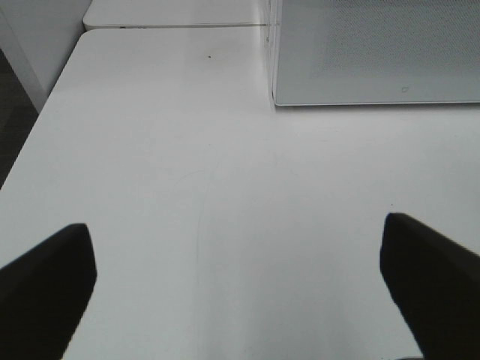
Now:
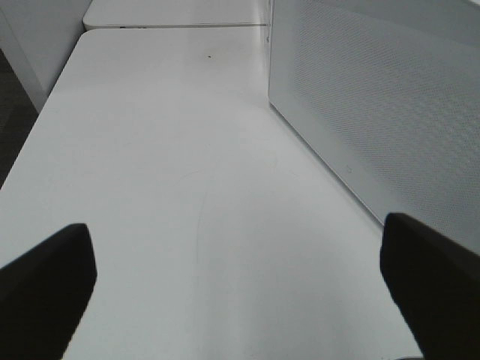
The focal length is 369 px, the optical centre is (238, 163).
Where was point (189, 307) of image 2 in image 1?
[190, 307]
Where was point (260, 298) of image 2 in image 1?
[261, 298]
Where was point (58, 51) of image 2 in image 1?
[58, 51]
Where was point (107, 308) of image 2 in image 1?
[108, 309]
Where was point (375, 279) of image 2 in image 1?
[376, 279]
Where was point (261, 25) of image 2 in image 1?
[261, 25]
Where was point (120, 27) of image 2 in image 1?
[120, 27]
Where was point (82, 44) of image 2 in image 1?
[82, 44]
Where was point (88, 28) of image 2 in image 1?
[88, 28]
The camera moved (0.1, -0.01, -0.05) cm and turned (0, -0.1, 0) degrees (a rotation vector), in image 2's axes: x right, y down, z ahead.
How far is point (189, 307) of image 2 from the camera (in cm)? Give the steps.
In image 1: (190, 307)
Lens distortion: small
With the camera's turn undone = (190, 307) rotated by (0, 0.1, 0) degrees = (191, 307)
Parallax in x = 191 - 189 = 2 px, too small to triangulate
Depth by eye ≈ 35.9 cm
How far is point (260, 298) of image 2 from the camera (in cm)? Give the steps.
In image 1: (261, 298)
Lens distortion: small
With the camera's turn undone = (261, 298) rotated by (0, 0.1, 0) degrees = (262, 298)
Parallax in x = 262 - 260 = 2 px, too small to triangulate
Depth by eye ≈ 36.3 cm
